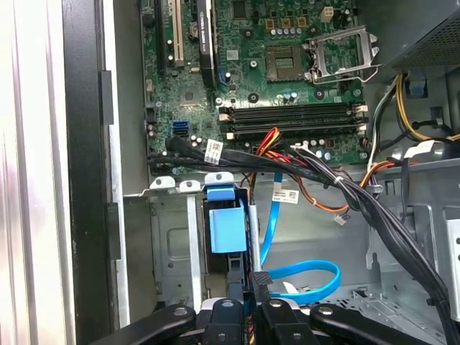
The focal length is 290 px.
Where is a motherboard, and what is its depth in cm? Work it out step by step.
Location: (228, 64)
Edge pixels: (144, 81), (361, 81)
Span in pixels = 361 − 144 = 217 px
Real span ≈ 24.2 cm
Depth = focal length × real span / span in pixels = 290 × 24.2 / 217 = 32.3 cm
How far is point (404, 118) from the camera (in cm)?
29.5
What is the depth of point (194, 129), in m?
0.313
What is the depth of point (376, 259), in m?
0.272
